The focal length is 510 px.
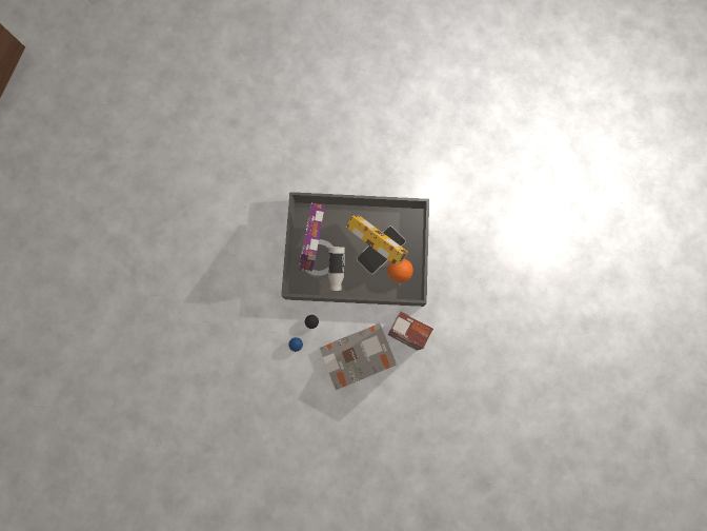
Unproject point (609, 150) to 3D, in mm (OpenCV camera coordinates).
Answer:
(790, -355, 1551)

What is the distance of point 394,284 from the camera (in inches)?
58.40

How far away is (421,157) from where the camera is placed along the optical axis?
1.560m

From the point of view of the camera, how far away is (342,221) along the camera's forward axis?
4.997 ft

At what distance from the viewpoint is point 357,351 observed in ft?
4.688

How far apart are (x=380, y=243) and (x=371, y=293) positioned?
0.533ft

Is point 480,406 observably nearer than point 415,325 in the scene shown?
No

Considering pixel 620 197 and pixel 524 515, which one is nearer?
pixel 524 515

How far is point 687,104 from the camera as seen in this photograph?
1.574m

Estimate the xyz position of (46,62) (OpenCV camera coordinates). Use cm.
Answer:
(-96.6, -63.9, 164.8)

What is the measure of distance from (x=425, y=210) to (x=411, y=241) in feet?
0.337

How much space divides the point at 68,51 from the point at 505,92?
1.388 m

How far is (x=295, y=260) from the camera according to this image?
1504 mm

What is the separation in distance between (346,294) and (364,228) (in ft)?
0.669

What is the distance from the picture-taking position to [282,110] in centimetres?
160.0

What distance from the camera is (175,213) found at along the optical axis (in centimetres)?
154.3

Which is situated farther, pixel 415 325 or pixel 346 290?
pixel 346 290

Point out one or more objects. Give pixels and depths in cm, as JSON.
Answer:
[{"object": "bottle", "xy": [336, 267], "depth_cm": 140.5}, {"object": "box", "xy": [377, 239], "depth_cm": 140.3}, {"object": "book", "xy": [358, 356], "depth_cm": 142.6}]
